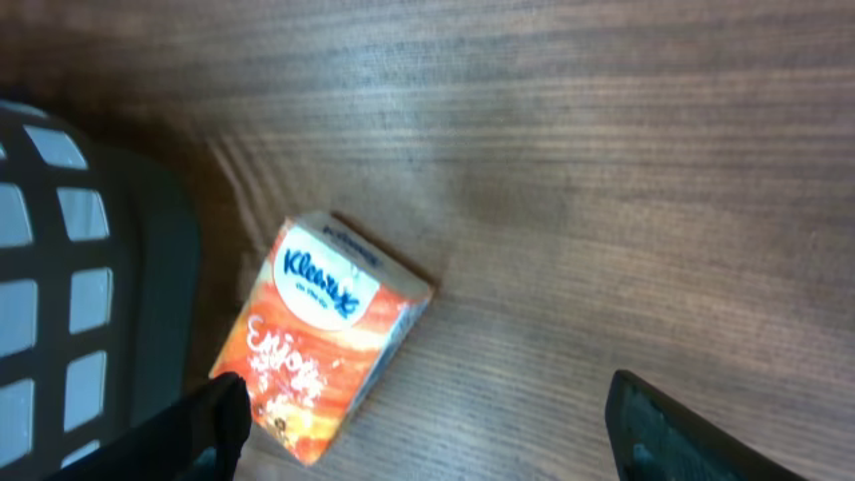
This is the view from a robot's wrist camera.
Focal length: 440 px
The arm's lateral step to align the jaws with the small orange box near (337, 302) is 28 millimeters left.
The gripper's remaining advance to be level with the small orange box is 44 millimeters.
